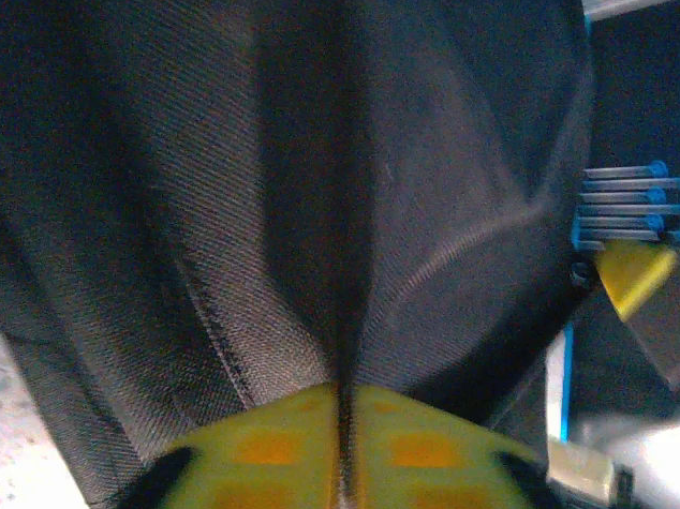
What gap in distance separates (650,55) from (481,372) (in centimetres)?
61.8

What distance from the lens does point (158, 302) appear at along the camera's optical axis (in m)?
0.127

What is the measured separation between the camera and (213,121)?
0.126 meters

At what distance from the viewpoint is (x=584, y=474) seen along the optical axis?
0.503 metres

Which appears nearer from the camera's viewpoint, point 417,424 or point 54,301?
point 417,424

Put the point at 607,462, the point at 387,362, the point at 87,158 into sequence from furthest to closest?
the point at 607,462 > the point at 387,362 > the point at 87,158

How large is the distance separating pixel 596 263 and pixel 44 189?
0.248 m

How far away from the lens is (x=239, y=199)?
0.133m

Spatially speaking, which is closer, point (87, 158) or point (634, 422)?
point (87, 158)

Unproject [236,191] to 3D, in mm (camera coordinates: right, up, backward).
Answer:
(-33, 20, -132)

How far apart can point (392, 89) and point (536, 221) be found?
0.388ft

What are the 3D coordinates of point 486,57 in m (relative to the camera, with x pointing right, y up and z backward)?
(0.070, 0.094, -0.197)

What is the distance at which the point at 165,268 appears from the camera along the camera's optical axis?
0.414 ft

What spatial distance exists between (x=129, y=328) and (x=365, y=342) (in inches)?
3.25

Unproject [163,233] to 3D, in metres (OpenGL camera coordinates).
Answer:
(-0.053, 0.006, -0.124)

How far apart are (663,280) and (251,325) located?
0.591 ft

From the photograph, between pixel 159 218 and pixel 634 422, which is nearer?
pixel 159 218

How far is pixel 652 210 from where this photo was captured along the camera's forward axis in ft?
1.946

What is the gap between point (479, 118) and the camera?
0.641ft

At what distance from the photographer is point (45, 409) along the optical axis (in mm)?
127

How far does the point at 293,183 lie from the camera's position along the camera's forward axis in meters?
0.145

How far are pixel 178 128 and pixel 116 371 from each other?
74 mm

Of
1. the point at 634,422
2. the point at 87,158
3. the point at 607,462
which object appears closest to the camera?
the point at 87,158
